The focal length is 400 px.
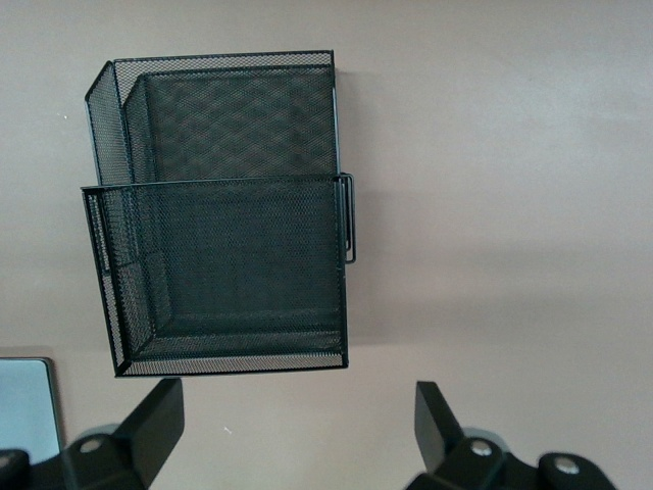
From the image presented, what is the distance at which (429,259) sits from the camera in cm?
54.2

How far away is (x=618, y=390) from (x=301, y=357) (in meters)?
0.492

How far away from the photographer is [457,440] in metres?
0.113

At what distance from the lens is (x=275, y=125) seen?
0.506m

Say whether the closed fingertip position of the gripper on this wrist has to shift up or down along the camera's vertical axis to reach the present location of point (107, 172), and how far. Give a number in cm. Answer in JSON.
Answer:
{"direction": "up", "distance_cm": 13.7}

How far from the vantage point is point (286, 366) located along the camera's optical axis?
16.20 inches

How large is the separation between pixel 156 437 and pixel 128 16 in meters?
0.532

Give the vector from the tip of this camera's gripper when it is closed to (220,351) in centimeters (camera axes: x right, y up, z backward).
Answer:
(-11.0, -5.7, -27.5)

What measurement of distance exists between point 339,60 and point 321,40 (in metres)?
0.032

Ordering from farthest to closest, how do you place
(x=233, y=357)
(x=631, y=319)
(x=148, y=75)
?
(x=631, y=319) → (x=148, y=75) → (x=233, y=357)

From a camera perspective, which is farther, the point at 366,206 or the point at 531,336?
the point at 531,336

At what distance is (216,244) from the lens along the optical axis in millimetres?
528

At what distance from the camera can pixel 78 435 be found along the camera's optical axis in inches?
23.33

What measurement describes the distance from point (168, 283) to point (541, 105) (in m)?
0.544

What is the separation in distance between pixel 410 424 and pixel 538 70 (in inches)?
20.37

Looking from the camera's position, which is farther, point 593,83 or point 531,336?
point 531,336

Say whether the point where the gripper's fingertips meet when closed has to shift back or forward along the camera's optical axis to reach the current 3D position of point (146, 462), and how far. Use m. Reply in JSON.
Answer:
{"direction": "back", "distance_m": 0.045}

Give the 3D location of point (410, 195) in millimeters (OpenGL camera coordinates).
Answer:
(108, 68, -525)

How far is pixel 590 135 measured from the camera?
0.510 metres

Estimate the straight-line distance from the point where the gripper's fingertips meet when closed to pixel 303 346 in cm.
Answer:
29.2

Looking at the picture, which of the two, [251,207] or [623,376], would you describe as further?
[623,376]

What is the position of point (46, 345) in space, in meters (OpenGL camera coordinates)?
(-0.409, -0.143, -0.565)

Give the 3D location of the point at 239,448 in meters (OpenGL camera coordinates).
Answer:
(-0.137, -0.308, -0.597)

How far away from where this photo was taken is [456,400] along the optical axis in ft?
1.909

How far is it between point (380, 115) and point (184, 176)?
0.268m

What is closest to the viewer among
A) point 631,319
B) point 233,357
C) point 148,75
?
point 233,357

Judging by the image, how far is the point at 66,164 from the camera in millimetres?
516
